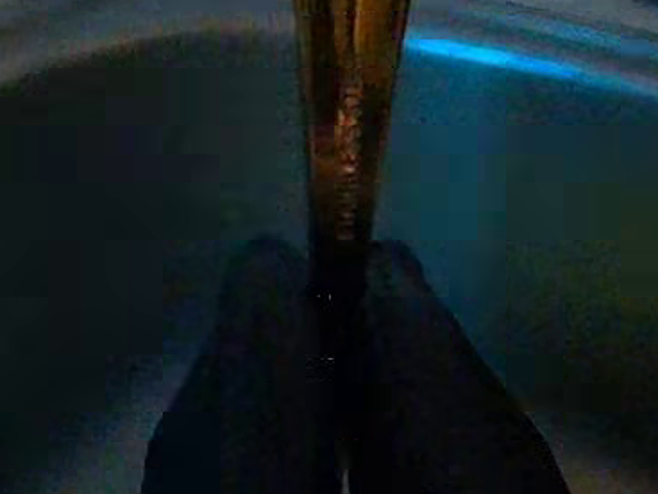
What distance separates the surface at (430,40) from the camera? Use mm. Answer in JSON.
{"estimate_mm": 253}
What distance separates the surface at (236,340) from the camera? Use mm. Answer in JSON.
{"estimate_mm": 74}
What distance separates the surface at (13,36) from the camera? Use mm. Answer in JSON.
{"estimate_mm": 200}
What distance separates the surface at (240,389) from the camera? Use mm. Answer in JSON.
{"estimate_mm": 67}
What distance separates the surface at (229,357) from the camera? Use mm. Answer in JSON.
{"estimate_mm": 72}
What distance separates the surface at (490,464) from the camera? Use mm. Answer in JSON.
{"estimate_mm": 64}
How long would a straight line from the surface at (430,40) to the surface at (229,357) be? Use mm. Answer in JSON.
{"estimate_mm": 204}
